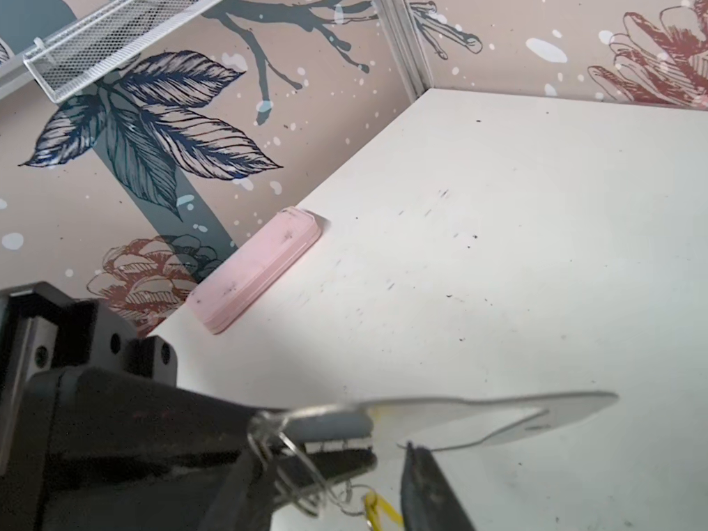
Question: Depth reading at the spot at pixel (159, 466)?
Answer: 0.127 m

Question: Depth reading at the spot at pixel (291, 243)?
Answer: 0.654 m

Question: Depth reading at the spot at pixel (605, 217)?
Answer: 0.483 m

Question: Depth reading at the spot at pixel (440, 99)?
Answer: 0.801 m

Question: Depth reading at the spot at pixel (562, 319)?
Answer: 0.430 m

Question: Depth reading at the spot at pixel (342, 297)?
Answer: 0.572 m

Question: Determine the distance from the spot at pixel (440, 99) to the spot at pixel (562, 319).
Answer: 0.487 m

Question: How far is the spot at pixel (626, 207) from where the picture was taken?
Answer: 0.482 m

